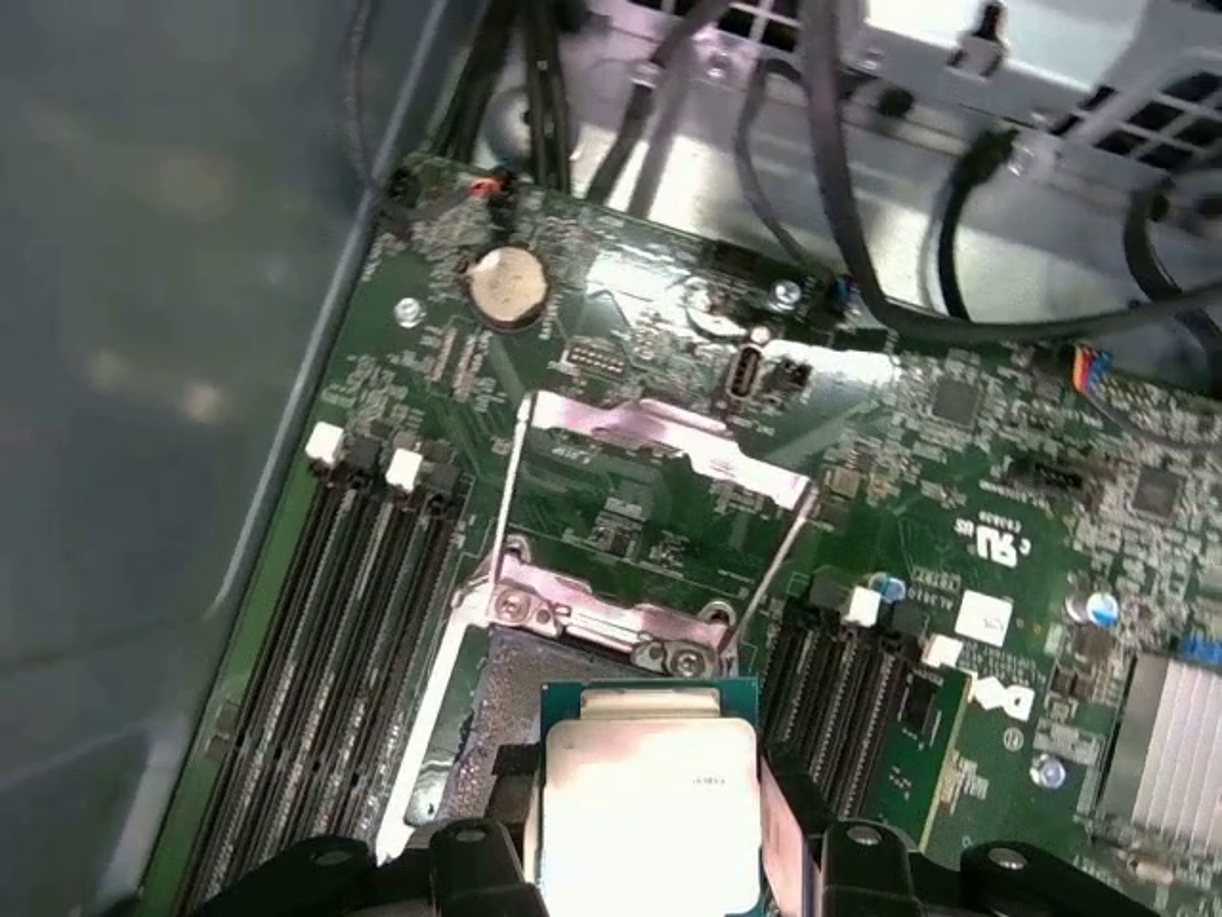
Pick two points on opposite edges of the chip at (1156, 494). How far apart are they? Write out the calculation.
Physical size: about 1.3 cm
Edge pixels: (1150, 515), (1165, 470)
Apparent size = sqrt((1165 - 1150)^2 + (515 - 470)^2) = 47 px
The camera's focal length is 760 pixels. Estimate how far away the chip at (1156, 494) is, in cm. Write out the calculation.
Distance from the camera = focal length * physical size / apparent size = 760 * 1.3 / 47 = 21.0 cm
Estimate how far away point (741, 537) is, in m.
0.20
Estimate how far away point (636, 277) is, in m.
0.20
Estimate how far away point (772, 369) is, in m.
0.20
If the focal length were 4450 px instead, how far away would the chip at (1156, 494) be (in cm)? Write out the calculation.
Distance from the camera = focal length * physical size / apparent size = 4450 * 1.3 / 47 = 123.1 cm
